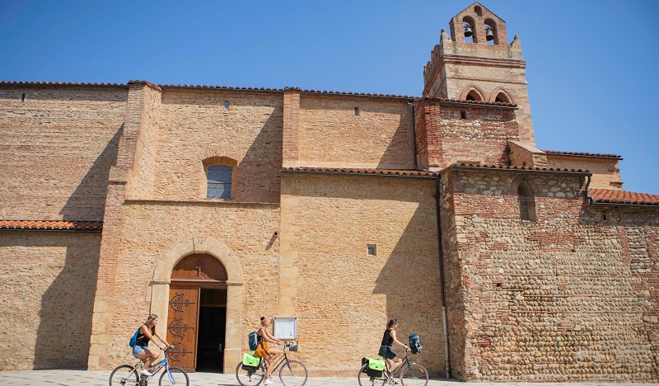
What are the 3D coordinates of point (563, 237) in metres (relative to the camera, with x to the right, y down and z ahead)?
(6.52, 1.23, 12.96)

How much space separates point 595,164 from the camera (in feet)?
65.1

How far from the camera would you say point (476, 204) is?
12.8 m

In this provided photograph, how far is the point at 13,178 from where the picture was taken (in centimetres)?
1508

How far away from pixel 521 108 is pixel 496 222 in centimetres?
1328

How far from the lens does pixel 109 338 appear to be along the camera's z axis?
11.7 meters

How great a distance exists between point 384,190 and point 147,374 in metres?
8.24

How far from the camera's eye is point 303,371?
10375 millimetres

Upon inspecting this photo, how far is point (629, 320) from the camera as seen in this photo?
12.5 meters

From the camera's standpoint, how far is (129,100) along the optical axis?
14.3 meters

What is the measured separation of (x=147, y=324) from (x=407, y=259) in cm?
744

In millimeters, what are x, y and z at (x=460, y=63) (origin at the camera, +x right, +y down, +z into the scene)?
(6952, -6865, 24562)

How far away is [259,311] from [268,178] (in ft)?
15.6

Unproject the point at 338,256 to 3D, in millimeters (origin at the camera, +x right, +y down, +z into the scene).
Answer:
(243, 1767, 13016)

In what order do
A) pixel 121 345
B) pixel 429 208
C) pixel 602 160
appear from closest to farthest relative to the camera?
pixel 121 345, pixel 429 208, pixel 602 160

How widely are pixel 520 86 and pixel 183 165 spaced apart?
59.9 feet

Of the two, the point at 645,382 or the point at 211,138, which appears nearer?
the point at 645,382

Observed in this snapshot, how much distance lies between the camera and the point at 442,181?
45.1ft

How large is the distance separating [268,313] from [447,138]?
340 inches

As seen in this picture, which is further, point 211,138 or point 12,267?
point 211,138

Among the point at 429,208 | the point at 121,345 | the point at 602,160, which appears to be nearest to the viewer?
the point at 121,345

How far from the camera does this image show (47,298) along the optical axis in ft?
41.4

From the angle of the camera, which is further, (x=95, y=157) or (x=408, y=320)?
(x=95, y=157)
